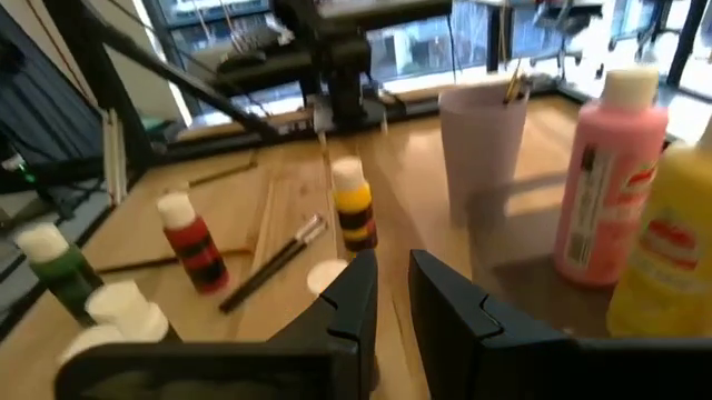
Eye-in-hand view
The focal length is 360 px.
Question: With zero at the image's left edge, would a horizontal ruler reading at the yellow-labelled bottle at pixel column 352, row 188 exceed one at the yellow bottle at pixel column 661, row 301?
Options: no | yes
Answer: no

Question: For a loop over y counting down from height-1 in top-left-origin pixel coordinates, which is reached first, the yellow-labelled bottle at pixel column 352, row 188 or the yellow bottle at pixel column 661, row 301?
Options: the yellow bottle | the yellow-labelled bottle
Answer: the yellow bottle

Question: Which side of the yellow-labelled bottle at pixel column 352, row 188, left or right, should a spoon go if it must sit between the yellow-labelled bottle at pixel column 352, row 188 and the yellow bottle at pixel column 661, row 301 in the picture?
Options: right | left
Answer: right

